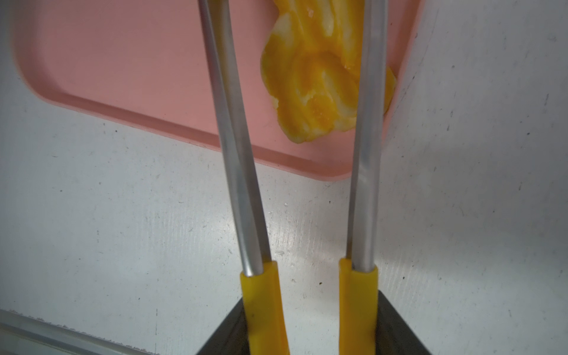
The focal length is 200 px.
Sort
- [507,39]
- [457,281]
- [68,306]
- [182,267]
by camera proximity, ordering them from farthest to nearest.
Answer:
[68,306] > [182,267] > [457,281] > [507,39]

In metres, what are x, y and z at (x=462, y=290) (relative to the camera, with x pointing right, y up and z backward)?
(0.116, -0.069, -0.137)

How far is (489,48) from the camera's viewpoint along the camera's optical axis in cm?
11.7

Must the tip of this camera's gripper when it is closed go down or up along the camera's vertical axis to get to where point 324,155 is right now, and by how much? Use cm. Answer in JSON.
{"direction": "up", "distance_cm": 6.9}

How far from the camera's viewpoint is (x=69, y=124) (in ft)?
0.510

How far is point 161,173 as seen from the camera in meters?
0.152

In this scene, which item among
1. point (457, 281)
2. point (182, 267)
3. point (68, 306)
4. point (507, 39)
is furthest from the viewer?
point (68, 306)

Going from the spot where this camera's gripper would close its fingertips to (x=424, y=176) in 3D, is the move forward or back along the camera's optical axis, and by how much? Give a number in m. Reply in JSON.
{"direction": "forward", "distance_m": 0.036}

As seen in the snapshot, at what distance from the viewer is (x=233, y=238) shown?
152mm

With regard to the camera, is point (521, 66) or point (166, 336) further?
point (166, 336)

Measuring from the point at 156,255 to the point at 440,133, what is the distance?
22.5cm

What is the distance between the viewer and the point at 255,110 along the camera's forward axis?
135 mm

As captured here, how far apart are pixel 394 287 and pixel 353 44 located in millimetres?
147

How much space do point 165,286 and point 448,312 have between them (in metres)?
0.218

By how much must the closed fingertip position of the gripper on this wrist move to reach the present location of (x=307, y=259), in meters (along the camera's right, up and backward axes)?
(0.005, -0.001, -0.053)

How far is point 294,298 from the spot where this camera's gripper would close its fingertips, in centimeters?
6.6

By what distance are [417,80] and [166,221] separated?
0.201 meters

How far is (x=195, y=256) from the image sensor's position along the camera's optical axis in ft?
0.520

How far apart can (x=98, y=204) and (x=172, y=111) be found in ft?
0.329

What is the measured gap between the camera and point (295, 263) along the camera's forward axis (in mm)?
148

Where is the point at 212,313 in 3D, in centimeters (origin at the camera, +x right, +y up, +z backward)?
(-6.8, -10.0, -16.4)

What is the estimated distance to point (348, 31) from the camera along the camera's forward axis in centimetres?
9.3

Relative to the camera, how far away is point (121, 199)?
0.159 metres

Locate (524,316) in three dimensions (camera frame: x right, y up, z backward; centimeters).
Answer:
(15.7, -8.5, -13.5)

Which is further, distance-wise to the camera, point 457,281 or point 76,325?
point 76,325

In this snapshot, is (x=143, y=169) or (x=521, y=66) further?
(x=143, y=169)
